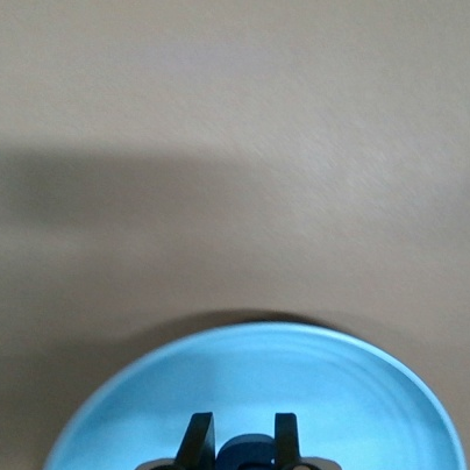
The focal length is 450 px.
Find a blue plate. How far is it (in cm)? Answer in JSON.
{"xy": [370, 415], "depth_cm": 22.2}
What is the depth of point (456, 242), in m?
0.216
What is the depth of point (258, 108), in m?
0.192
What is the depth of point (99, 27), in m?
0.177
